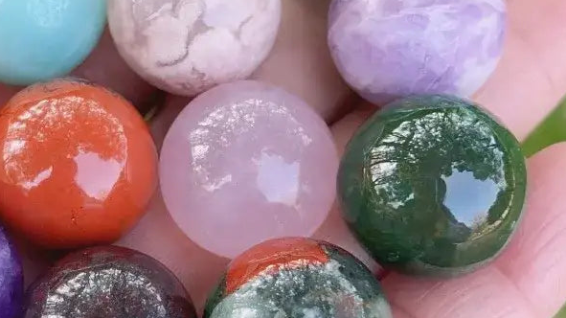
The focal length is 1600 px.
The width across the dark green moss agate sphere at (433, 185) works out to 2.0 cm.
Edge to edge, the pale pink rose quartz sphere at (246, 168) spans 2.0 cm.
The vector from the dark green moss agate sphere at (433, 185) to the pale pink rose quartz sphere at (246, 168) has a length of 2.1 cm.
